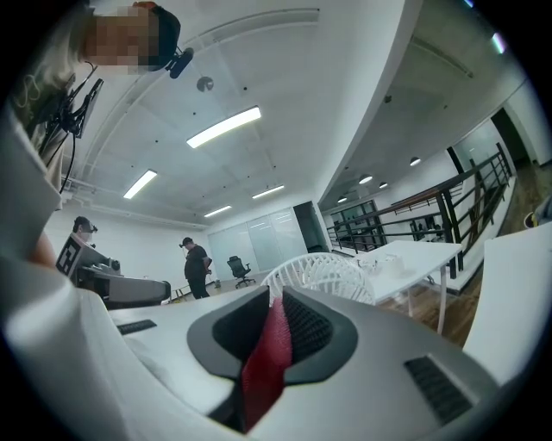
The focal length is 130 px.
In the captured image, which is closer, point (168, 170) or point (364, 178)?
point (168, 170)

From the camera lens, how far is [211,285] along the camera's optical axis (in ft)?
15.82

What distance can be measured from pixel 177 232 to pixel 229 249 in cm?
235.9

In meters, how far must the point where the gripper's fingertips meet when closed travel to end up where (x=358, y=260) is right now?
0.67

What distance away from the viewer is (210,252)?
5.79 m

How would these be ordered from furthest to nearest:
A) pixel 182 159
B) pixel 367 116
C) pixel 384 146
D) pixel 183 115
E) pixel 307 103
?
pixel 384 146, pixel 182 159, pixel 307 103, pixel 183 115, pixel 367 116

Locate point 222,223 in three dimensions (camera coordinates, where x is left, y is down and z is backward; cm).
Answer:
(249.9, 26.8, -582.7)

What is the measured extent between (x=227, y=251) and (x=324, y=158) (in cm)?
524.3

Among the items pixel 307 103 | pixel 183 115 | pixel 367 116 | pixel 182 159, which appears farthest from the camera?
pixel 182 159

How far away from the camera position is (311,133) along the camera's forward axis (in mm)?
2899

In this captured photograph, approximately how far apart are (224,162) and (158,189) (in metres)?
2.41

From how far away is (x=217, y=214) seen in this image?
5.90m

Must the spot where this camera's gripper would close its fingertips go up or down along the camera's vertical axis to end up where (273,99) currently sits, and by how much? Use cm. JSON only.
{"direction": "up", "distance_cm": 239.4}

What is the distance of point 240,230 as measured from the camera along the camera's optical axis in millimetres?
5618

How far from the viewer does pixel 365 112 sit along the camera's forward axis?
3.653 ft

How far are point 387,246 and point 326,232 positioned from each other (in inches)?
172.94

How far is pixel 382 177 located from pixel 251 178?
21.964 ft

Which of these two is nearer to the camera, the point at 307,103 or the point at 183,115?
the point at 183,115

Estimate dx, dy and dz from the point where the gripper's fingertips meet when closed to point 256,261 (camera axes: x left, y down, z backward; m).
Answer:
(0.776, 1.783, -5.139)

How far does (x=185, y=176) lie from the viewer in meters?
3.34

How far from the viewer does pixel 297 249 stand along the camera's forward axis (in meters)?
5.07

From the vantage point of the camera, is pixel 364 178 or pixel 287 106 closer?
pixel 287 106

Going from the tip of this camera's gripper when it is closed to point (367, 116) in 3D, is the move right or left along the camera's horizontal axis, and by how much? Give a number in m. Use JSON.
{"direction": "right", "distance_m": 1.180}

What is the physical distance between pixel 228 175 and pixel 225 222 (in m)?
2.46

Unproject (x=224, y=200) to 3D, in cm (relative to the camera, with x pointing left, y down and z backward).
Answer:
(231.3, -80.6, -566.9)

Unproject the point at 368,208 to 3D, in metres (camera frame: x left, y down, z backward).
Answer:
(-5.071, -0.534, -6.120)

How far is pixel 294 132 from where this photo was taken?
3.08m
